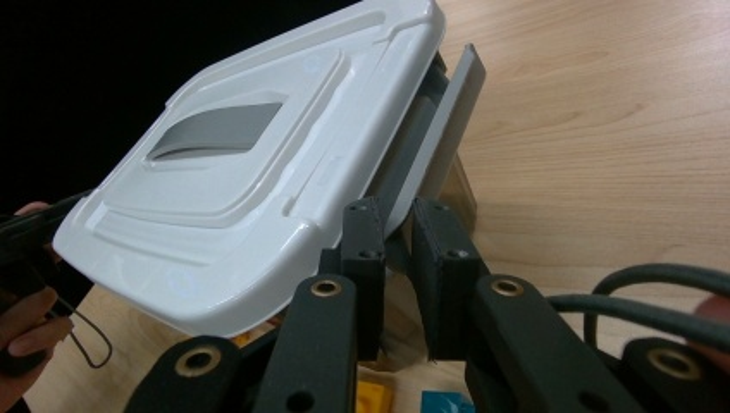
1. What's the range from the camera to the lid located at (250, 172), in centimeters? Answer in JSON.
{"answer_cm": 14.8}
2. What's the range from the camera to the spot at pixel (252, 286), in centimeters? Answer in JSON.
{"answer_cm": 9.3}
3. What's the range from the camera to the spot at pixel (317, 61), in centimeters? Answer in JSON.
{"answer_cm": 18.8}
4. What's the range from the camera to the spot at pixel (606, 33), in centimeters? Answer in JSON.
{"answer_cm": 27.4}
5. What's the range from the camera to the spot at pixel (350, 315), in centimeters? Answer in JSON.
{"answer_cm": 6.4}
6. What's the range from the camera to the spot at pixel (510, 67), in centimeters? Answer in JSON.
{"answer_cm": 31.0}
